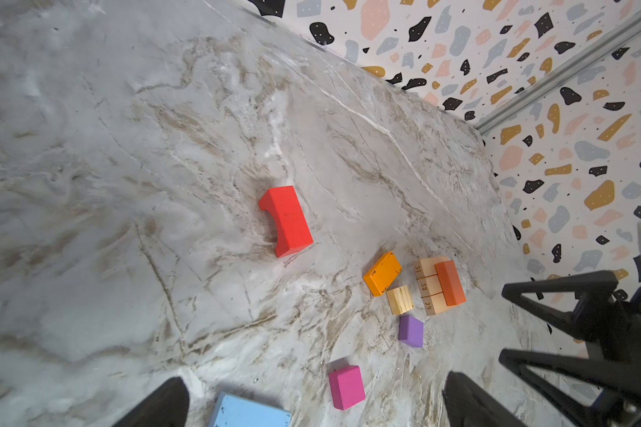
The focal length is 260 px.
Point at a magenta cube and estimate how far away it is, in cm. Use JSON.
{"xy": [346, 387], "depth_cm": 25.7}
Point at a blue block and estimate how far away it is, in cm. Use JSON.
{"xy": [248, 423], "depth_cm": 20.2}
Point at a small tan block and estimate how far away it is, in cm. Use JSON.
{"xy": [400, 300], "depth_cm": 33.5}
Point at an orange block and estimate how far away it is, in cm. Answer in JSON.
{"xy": [382, 273], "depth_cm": 33.1}
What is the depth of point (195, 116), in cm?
26.8
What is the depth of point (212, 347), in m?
0.217
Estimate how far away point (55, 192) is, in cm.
19.0
